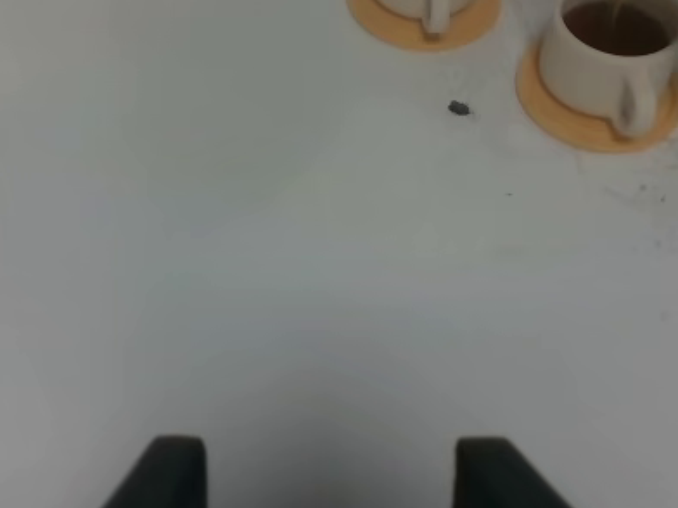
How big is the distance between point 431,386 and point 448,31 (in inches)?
7.68

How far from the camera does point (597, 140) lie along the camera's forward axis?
1.580ft

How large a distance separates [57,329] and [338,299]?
0.113 metres

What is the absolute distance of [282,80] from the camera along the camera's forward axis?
19.86 inches

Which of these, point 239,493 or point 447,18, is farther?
point 447,18

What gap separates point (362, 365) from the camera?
0.412 m

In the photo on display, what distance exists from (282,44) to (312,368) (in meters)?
0.185

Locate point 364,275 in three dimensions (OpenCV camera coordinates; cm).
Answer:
(1.0, 0.9, 43.8)

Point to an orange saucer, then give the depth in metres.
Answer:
(391, 7), 0.512 metres

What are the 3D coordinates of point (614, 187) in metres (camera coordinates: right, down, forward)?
(0.121, -0.029, 0.468)

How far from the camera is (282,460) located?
389 mm

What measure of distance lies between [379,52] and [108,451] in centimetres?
23.9

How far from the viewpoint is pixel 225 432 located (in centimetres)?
39.5

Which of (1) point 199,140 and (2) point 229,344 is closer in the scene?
(2) point 229,344

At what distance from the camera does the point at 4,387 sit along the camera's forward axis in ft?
1.326

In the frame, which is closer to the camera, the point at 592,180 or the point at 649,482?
the point at 649,482

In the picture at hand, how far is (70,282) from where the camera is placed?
0.434m

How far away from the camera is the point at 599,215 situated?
459 millimetres
